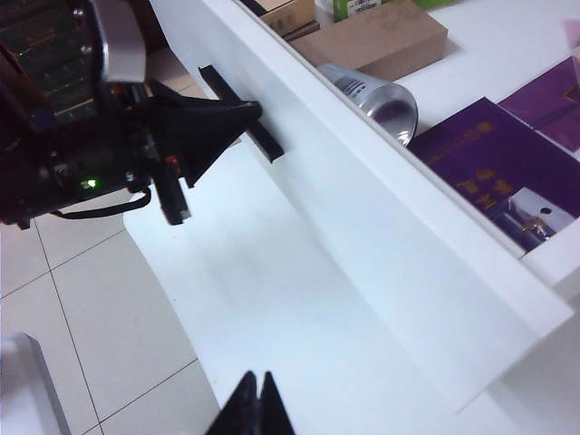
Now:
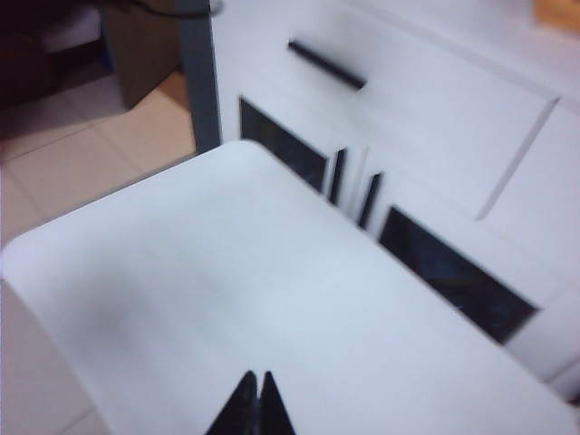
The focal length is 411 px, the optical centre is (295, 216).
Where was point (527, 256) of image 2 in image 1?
out of view
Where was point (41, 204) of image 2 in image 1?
hidden
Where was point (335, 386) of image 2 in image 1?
[479, 405]
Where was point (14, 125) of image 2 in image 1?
[155, 70]
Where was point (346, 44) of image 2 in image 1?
out of view
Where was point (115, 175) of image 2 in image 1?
hidden
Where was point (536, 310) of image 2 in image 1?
out of view
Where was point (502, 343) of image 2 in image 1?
out of view
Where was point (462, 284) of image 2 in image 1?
out of view
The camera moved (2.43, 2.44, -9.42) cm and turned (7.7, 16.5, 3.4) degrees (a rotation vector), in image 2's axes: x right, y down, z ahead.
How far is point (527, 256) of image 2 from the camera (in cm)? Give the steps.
In image 1: out of view, so can't triangulate
Estimated depth ≈ 52.6 cm
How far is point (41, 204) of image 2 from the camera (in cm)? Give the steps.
In image 1: hidden, so can't triangulate
Estimated depth ≈ 162.9 cm
